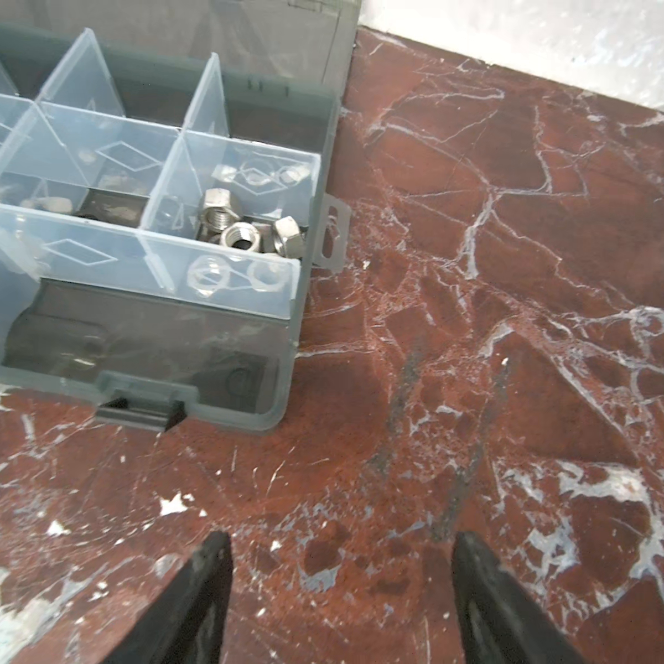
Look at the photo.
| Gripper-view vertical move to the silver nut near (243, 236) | Up. |
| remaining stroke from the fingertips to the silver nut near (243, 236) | 16.9 centimeters. |
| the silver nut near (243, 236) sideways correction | 5.5 centimeters left. |
